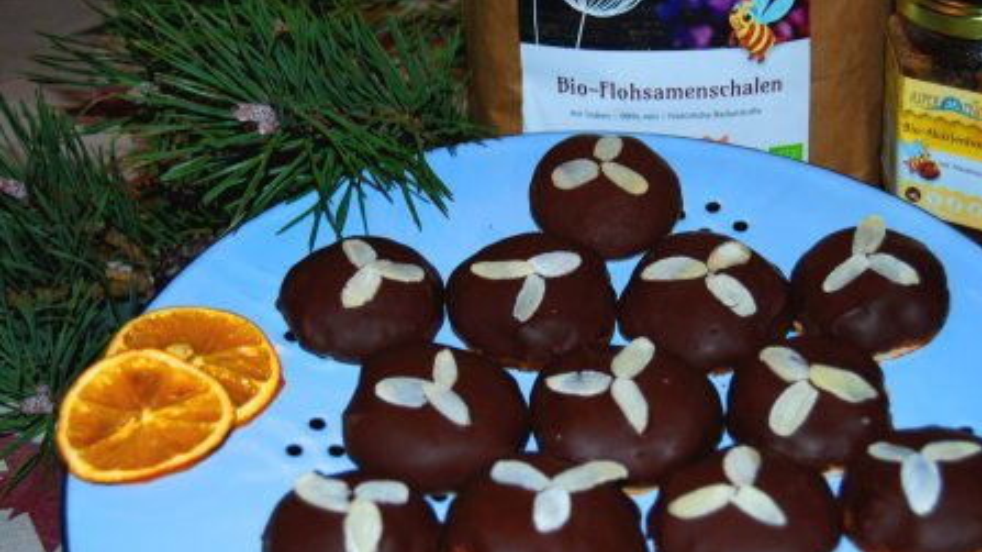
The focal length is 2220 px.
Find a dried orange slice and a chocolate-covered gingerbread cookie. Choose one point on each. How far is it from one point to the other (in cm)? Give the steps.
Dried orange slice: at (141, 418), depth ≈ 62.7 cm
Chocolate-covered gingerbread cookie: at (605, 194), depth ≈ 69.3 cm
Difference across the image ≈ 14.7 cm
Depth difference = 69.3 - 62.7 = 6.6 cm
Total distance = sqrt(difference across the image^2 + depth difference^2) = sqrt(14.7^2 + 6.6^2) = 16.1 cm
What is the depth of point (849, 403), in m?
0.615
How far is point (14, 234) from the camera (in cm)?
70.4
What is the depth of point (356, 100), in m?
0.728
